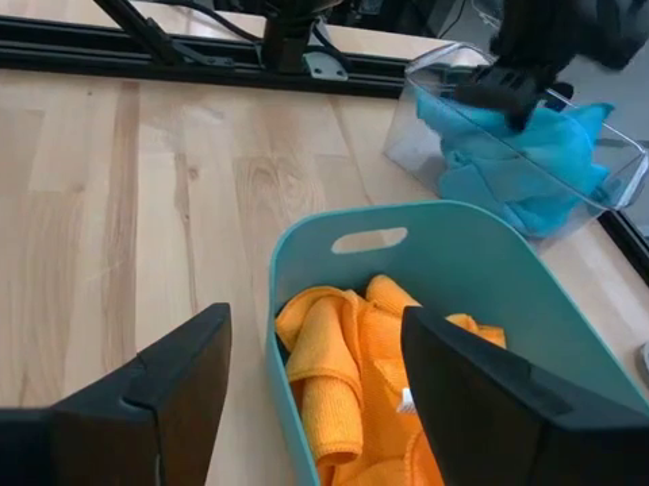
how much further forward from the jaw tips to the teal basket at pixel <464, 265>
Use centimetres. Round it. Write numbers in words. twenty-one centimetres
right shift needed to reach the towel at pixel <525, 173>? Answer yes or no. yes
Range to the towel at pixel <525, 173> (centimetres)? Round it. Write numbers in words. forty-two centimetres
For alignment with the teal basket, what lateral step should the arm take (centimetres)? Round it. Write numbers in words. right by thirteen centimetres
